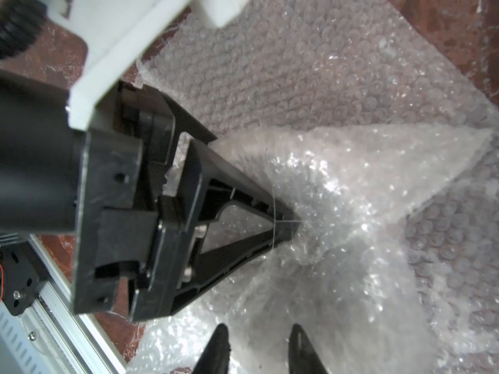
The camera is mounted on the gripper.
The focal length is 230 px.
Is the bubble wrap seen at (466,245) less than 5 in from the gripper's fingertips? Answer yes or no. no
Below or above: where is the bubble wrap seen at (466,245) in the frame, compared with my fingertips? above
